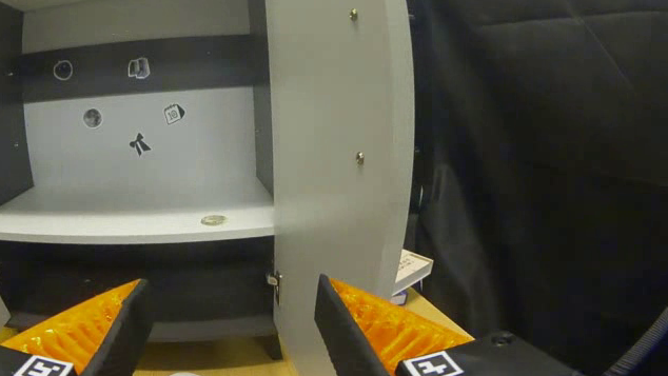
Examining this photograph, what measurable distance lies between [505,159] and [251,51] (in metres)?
0.709

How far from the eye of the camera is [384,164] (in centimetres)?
17.5

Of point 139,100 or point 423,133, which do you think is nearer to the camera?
point 139,100

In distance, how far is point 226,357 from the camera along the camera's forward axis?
50.4 cm

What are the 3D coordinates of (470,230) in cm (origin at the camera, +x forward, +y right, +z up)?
(98.5, 43.2, -15.6)

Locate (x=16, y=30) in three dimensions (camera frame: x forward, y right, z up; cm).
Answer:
(36.0, -60.1, 34.4)

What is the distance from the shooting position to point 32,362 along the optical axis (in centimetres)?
5.2

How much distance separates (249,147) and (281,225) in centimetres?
33.9

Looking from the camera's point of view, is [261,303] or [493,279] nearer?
[261,303]

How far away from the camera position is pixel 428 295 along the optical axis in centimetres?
106.4

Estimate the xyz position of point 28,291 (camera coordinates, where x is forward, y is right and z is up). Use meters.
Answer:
(0.390, -0.510, -0.245)

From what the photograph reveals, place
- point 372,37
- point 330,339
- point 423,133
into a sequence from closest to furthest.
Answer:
point 330,339 < point 372,37 < point 423,133

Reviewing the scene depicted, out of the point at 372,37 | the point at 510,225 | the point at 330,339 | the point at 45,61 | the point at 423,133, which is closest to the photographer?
the point at 330,339

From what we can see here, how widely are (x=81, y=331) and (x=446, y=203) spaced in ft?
3.488

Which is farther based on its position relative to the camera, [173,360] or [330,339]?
[173,360]

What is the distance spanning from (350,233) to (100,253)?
615mm

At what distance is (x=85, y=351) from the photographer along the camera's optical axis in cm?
7.3

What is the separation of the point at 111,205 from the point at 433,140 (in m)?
0.945

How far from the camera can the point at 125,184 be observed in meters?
0.551

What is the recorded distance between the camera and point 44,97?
45.4cm

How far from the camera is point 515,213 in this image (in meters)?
0.821

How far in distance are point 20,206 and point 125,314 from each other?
19.52 inches

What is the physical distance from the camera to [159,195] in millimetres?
501
